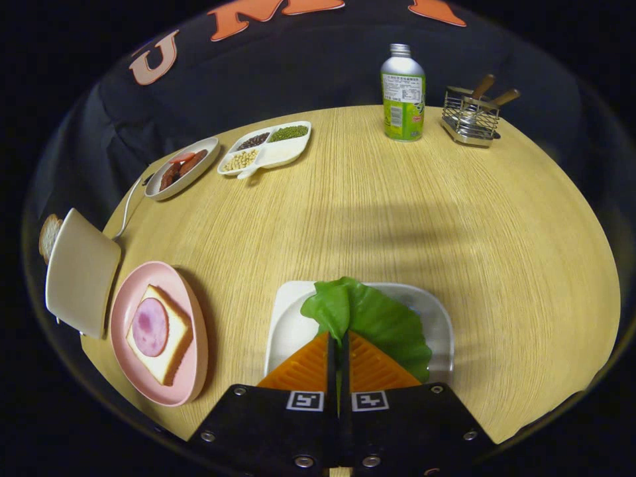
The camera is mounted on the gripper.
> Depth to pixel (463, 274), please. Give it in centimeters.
16.1
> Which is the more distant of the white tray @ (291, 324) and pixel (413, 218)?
pixel (413, 218)
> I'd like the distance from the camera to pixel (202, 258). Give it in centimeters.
24.5
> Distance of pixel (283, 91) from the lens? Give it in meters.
0.473
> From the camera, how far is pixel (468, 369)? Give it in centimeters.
11.0
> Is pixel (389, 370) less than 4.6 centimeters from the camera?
No.
